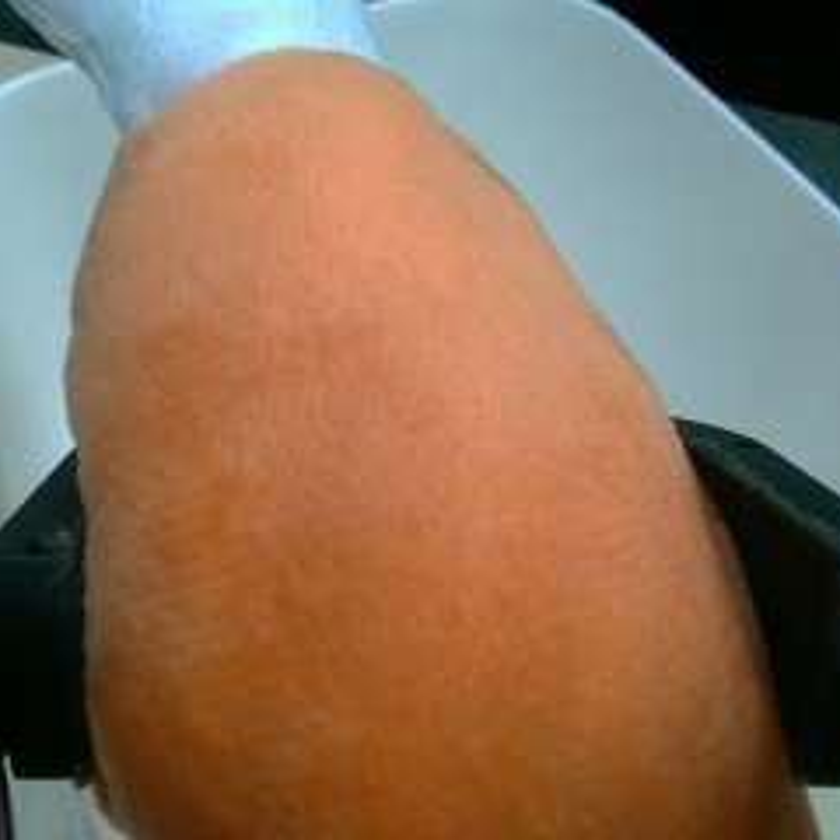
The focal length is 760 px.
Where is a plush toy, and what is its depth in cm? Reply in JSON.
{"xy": [425, 645], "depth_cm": 6.1}
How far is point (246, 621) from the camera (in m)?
0.06
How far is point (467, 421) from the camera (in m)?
0.07
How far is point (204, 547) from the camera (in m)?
0.06
